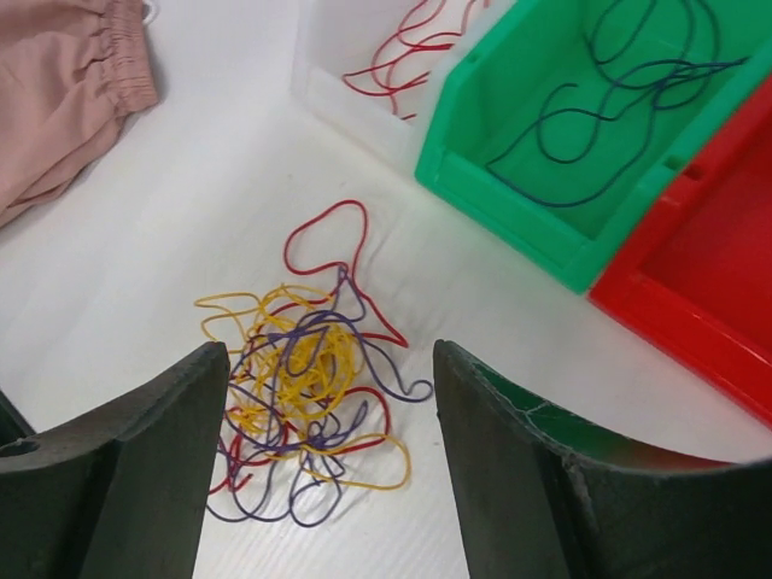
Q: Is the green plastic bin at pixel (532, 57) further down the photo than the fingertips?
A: no
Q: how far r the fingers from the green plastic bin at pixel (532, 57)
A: 24.8 cm
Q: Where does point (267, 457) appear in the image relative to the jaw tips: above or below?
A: below
